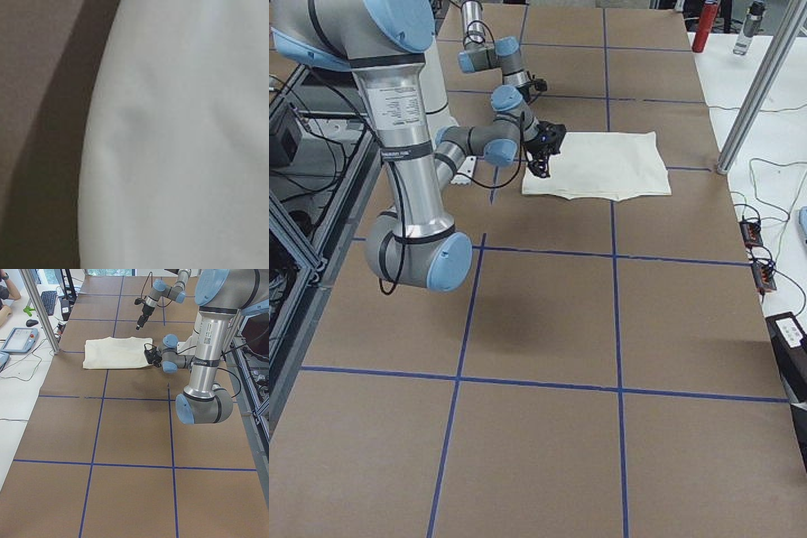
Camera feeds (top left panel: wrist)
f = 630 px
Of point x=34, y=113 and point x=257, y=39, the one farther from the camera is point x=257, y=39.
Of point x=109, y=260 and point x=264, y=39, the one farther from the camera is point x=264, y=39.
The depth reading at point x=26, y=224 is 15.8 centimeters.
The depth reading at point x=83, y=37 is 16.7 centimeters.
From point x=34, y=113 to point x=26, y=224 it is 2.8 centimeters.
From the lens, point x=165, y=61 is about 17.9 centimeters away.
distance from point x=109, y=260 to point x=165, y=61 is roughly 5.7 centimeters
